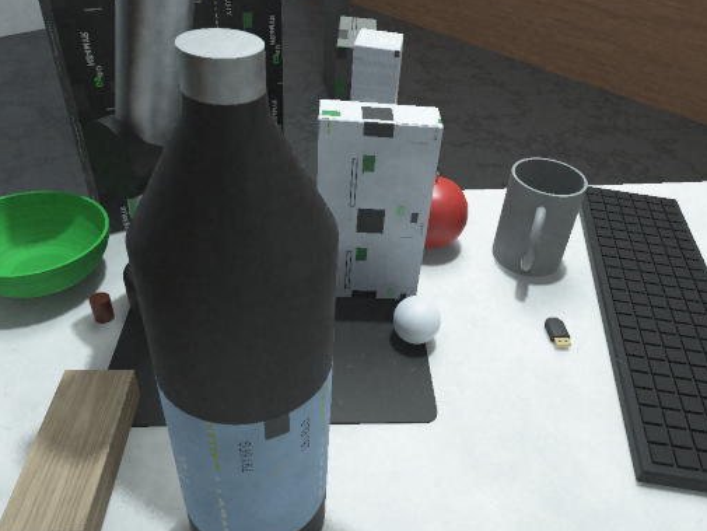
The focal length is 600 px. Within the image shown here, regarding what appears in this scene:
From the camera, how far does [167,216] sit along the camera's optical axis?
231 millimetres

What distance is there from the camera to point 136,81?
412 mm

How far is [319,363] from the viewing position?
285mm

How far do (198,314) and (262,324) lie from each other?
0.03 metres

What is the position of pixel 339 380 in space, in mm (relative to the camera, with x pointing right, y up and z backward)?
(-11, -96, -502)

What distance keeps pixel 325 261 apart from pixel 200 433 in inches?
4.21

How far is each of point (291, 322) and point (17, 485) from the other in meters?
0.25

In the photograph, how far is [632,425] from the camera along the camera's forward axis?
1.523 ft

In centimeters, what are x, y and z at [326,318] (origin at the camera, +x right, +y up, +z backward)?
(-1.2, -2.4, -27.4)

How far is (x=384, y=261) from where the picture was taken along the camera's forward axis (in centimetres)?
55.7

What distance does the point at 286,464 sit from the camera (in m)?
0.31

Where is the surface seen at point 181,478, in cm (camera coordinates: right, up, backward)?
(-9.5, -11.8, -33.7)

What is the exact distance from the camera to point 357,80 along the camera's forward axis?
541mm

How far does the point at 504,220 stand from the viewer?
0.62 meters

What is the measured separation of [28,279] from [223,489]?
0.30m

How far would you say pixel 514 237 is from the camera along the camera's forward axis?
0.61m
